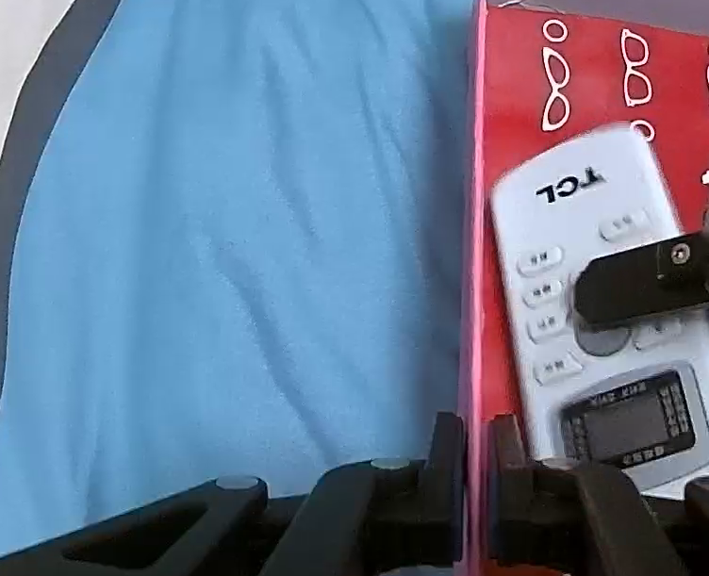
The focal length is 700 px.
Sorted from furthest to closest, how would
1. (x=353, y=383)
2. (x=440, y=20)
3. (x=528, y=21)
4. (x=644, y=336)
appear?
(x=440, y=20) → (x=528, y=21) → (x=353, y=383) → (x=644, y=336)

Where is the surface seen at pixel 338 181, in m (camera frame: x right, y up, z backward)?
(-0.006, 0.042, -0.277)

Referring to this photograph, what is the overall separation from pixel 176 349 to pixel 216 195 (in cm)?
6.5

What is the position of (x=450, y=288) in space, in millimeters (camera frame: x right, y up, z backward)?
(34, 0, -253)

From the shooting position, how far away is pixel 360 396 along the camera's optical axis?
0.24 meters

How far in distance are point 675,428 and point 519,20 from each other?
0.610 ft

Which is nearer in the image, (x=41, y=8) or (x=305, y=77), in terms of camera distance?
(x=305, y=77)

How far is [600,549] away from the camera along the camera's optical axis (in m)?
0.07

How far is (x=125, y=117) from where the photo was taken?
0.993ft

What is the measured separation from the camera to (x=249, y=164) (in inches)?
11.19

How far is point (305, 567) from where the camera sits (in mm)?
75

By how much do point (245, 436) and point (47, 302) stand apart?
100 millimetres

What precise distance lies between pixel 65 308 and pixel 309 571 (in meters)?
0.22

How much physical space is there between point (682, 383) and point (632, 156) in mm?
74

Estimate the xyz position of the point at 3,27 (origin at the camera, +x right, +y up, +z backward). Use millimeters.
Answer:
(-202, 142, -345)

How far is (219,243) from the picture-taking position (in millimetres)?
269

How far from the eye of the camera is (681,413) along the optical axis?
159 millimetres

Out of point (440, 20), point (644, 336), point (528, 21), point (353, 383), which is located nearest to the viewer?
point (644, 336)

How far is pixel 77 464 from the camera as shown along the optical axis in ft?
0.78

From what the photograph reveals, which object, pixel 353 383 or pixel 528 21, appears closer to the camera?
pixel 353 383

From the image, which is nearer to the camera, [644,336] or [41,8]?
[644,336]

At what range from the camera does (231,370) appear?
247 mm

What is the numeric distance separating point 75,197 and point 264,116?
0.09 m
